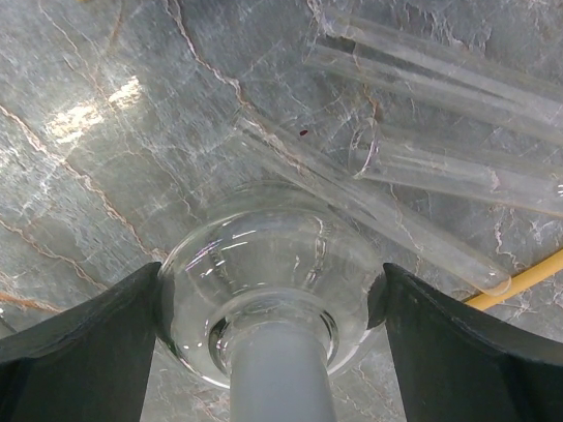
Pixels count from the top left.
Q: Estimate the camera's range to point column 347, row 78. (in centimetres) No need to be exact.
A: 14 centimeters
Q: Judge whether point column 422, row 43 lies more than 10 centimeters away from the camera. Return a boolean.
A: true
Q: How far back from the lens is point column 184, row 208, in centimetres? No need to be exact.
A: 16 centimeters
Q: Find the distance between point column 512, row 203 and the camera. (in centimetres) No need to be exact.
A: 17 centimeters
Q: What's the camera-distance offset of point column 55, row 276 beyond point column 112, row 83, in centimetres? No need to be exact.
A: 4 centimeters
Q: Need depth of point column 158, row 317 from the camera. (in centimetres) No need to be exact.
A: 13 centimeters
